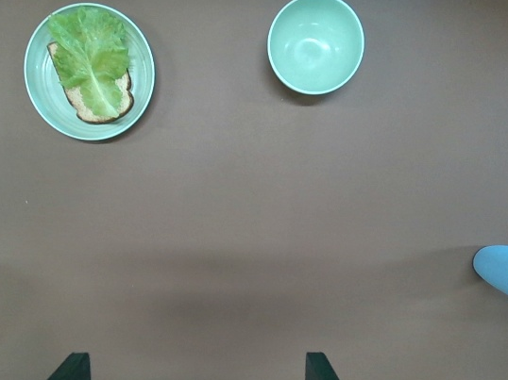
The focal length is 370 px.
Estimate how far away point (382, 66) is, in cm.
55.7
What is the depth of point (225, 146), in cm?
58.2
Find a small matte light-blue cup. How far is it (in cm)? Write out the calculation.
Pixel: (497, 263)
Edge pixels: (497, 245), (497, 289)
Size in pixels = 289 - 245 = 44 px
Actual size: about 6.9 cm
Distance from the camera = focal length * actual size / size in pixels = 370 * 6.9 / 44 = 58.0 cm
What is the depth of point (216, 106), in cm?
57.3
